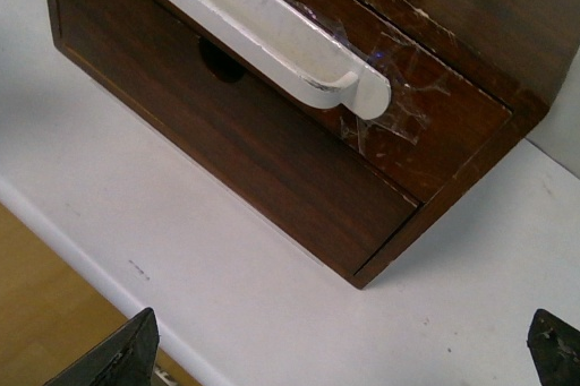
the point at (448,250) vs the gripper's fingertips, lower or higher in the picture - Higher.
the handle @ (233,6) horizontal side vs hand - Left.
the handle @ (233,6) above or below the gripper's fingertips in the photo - Above.
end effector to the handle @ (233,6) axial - 20.9 cm.
